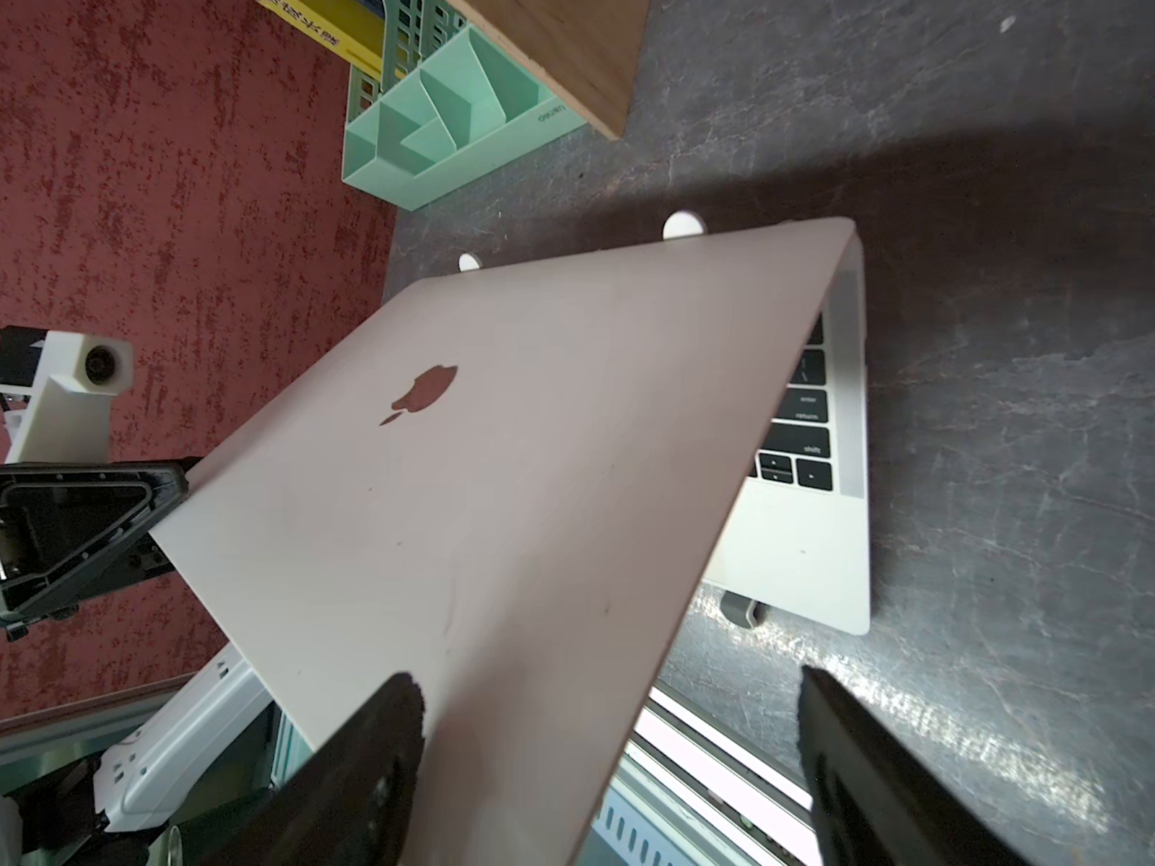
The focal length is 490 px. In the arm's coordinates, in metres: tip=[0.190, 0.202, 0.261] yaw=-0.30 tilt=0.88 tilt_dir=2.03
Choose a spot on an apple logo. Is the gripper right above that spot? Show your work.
Apple logo: pixel (429, 386)
Going straight down, the gripper lands at: (604, 702)
Offset right in the image ≈ -0.141 m
Offset up in the image ≈ 0.083 m
Image right, in the arm's axes = (cos(yaw), sin(yaw)) = (cos(-0.30), sin(-0.30)) = (0.955, -0.296)
Image up, in the arm's axes = (-sin(yaw), cos(yaw)) = (0.296, 0.955)
Move = offset right × image right + offset up × image up = -0.141 × (0.955, -0.296) + 0.083 × (0.296, 0.955) = (-0.110, 0.121) m
New position = tip + move = (0.190, 0.202) + (-0.110, 0.121) = (0.080, 0.323) m
Length of the move = √((-0.110)² + 0.121²) = 0.164 m
Lined up (within 0.02 m)? 0.164 ≥ 0.02, so no
